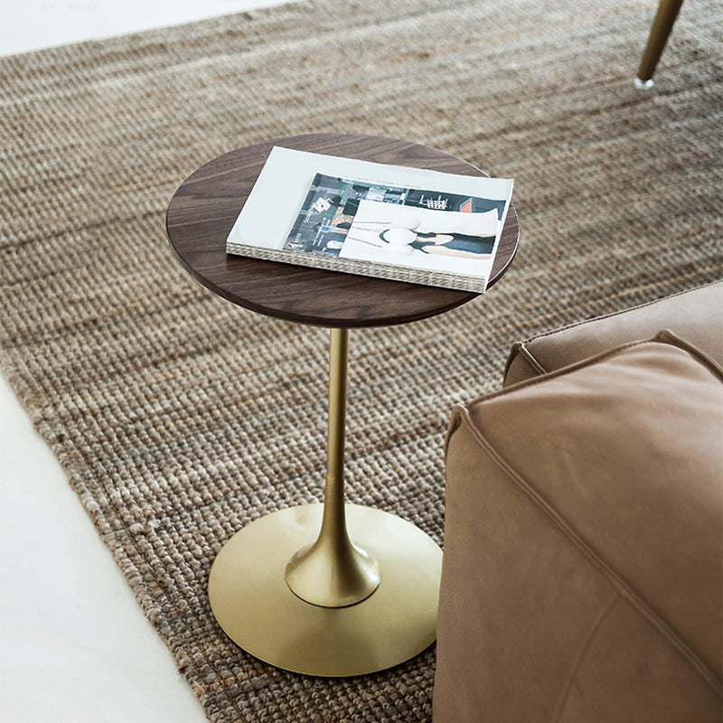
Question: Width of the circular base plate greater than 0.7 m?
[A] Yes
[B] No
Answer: B

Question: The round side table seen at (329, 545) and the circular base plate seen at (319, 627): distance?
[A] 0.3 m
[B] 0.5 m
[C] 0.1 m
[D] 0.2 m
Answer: C

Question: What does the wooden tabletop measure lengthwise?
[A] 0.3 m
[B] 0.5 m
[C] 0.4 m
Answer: C

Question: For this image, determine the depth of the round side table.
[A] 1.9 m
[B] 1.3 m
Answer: A

